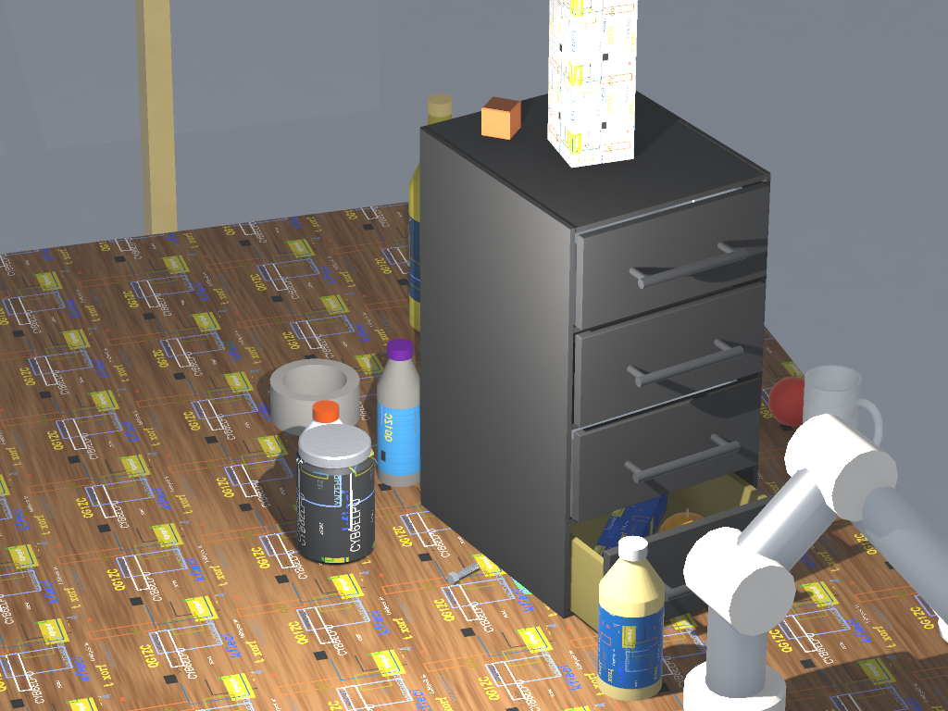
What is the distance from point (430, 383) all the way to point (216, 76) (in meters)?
3.392

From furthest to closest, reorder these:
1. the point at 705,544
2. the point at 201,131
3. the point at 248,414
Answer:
1. the point at 201,131
2. the point at 248,414
3. the point at 705,544

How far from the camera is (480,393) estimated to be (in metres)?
4.379

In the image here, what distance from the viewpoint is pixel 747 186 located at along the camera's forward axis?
4283mm

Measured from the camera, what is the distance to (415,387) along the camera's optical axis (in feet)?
14.932

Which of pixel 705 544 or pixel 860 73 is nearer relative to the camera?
pixel 705 544

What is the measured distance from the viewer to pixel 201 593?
4.392 metres

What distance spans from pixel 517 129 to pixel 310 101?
3376mm

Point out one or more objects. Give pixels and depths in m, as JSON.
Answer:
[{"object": "bottle", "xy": [630, 625], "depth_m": 4.161}, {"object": "jar", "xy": [335, 493], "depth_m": 4.398}]

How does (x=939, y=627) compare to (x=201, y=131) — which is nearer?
(x=939, y=627)

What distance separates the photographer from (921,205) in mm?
7288

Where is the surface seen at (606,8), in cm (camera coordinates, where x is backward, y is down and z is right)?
(-418.5, -36.2, 13.9)

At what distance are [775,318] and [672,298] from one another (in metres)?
2.681

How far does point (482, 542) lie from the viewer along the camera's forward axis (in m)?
4.461

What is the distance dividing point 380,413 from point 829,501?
0.683 metres

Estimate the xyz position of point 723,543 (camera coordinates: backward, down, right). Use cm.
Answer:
(-410.5, 19.3, 25.6)

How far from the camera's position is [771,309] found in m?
6.923

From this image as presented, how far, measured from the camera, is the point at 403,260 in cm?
511.4
